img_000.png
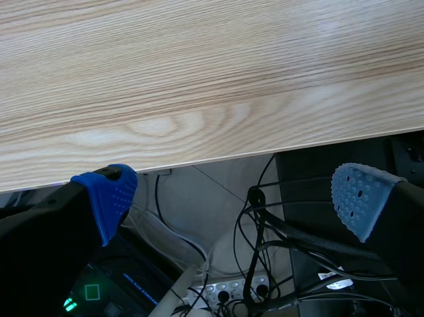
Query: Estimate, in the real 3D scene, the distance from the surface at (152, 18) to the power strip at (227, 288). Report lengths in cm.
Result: 89.7cm
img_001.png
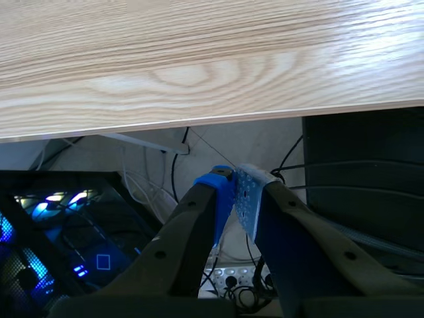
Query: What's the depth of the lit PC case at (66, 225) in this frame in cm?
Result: 80.3cm
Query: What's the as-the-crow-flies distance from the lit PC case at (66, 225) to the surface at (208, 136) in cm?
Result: 54.2cm
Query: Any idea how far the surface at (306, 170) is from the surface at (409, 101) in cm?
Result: 22.9cm
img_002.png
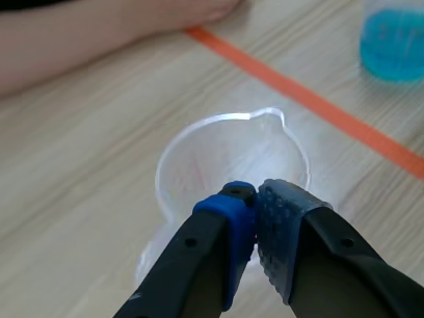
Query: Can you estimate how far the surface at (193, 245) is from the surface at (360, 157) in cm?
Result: 29.3cm
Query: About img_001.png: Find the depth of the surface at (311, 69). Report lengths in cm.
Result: 14.7cm
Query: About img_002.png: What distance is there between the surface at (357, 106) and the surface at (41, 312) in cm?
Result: 31.8cm
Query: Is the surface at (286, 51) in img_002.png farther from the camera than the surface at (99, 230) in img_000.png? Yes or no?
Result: yes
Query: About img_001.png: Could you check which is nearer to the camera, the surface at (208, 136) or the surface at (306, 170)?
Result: the surface at (306, 170)
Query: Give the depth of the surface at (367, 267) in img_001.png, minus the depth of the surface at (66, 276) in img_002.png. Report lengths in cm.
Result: -25.7cm
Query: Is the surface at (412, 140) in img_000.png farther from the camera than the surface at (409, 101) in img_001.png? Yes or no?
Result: yes
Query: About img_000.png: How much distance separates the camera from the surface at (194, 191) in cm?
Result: 95.1cm
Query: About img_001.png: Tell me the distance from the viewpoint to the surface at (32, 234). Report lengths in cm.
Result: 52.6cm
